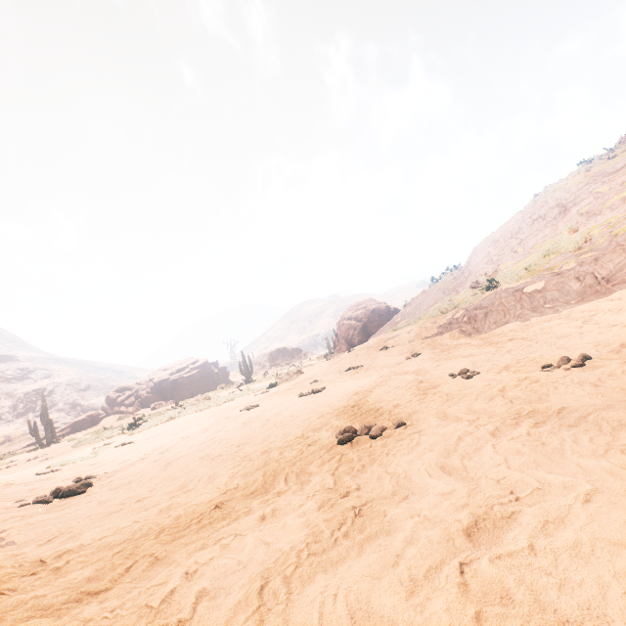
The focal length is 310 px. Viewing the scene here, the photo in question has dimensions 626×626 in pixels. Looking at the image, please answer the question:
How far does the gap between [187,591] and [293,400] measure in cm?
677

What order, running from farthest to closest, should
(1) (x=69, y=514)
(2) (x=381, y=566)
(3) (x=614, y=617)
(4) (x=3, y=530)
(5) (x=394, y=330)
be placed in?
(5) (x=394, y=330) > (1) (x=69, y=514) > (4) (x=3, y=530) > (2) (x=381, y=566) > (3) (x=614, y=617)

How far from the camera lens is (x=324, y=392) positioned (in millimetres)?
7875

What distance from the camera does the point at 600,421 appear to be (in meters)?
2.30

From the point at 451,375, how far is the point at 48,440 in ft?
95.5

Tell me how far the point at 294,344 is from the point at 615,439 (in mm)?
76073

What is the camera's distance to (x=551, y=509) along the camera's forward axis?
1.51m

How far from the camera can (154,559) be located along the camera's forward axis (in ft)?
6.29

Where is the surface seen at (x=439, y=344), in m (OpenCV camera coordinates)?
(4.02, 1.01, 9.95)

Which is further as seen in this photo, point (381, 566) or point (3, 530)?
point (3, 530)

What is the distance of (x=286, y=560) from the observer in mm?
1590

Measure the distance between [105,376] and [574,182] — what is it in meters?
90.3

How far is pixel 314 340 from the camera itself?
7744 centimetres

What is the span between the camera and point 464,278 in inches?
607

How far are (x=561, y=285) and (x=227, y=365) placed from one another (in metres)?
74.4

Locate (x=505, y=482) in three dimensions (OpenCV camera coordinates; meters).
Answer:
(1.16, 1.02, 1.89)

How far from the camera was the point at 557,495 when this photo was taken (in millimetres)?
1666

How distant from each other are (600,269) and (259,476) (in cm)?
996

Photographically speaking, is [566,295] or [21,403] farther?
[21,403]

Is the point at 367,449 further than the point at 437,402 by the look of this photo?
No

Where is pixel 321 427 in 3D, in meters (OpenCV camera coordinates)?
(0.12, 1.71, 4.66)

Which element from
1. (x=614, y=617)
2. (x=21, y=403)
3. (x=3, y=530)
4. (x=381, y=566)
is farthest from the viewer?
(x=21, y=403)

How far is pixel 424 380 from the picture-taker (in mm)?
5816
